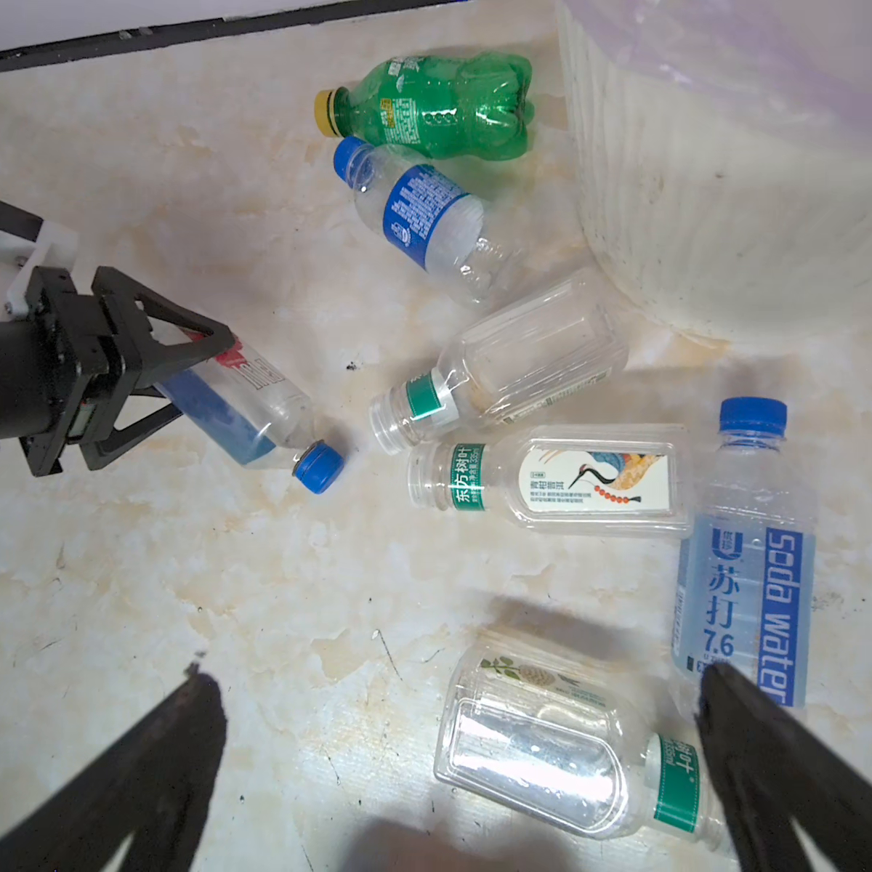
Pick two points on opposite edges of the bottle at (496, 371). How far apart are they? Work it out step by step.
Real size ≈ 6.0 cm
Endpoints: (474, 325), (519, 418)
Apparent size = sqrt((519 - 474)^2 + (418 - 325)^2) = 103 px
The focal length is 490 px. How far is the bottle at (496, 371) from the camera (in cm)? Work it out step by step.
Depth = focal length * real size / apparent size = 490 * 6.0 / 103 = 28.5 cm
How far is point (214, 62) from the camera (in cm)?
45.5
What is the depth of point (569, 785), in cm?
24.5
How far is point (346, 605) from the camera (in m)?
0.345
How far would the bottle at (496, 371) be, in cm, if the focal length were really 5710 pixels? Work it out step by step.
Depth = focal length * real size / apparent size = 5710 * 6.0 / 103 = 332.6 cm
